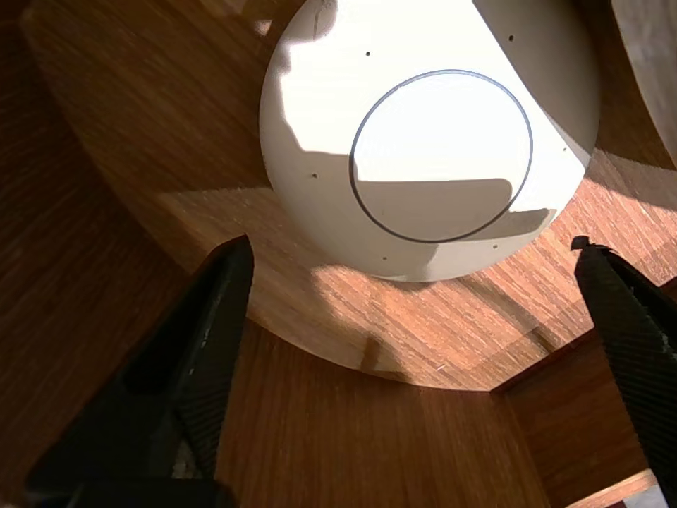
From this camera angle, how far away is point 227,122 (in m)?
0.16

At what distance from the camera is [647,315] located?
82mm

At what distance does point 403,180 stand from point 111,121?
104 mm

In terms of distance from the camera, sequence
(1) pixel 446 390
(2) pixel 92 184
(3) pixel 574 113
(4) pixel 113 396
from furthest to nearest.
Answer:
(1) pixel 446 390, (2) pixel 92 184, (3) pixel 574 113, (4) pixel 113 396

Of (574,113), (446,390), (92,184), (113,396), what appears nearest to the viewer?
(113,396)

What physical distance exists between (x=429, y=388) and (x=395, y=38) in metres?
0.19

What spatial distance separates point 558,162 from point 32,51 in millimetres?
162

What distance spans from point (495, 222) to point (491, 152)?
2.3 cm

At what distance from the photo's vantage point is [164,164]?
16.6 centimetres

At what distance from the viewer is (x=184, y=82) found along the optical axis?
5.92 inches

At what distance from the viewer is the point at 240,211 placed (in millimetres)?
178

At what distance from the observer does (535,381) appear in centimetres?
23.4

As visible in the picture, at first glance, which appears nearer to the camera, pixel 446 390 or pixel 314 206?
pixel 314 206

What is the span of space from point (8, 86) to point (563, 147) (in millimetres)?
159

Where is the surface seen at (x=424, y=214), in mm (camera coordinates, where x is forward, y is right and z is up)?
(128, 25, 11)

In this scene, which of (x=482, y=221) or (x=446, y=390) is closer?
(x=482, y=221)

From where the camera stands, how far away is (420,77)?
0.11 metres

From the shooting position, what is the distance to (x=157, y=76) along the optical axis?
149 mm

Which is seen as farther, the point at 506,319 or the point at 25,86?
the point at 506,319

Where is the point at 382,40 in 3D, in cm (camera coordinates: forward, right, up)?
(10.4, 1.0, 4.9)

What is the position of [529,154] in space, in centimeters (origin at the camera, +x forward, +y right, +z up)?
(11.9, 5.1, 2.7)

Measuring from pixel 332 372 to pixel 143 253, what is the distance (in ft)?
0.34

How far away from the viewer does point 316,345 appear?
0.22 meters
